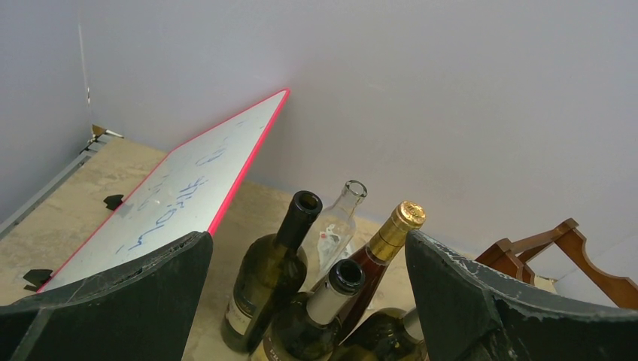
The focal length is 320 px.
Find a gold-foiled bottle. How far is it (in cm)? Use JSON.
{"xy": [375, 255], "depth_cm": 32.6}
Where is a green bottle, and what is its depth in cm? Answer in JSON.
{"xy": [271, 276], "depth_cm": 34.4}
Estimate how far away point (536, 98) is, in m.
0.526
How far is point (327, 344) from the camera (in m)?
0.309
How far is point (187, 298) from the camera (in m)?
0.123
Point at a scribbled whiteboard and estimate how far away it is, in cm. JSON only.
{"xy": [176, 204], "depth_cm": 37.5}
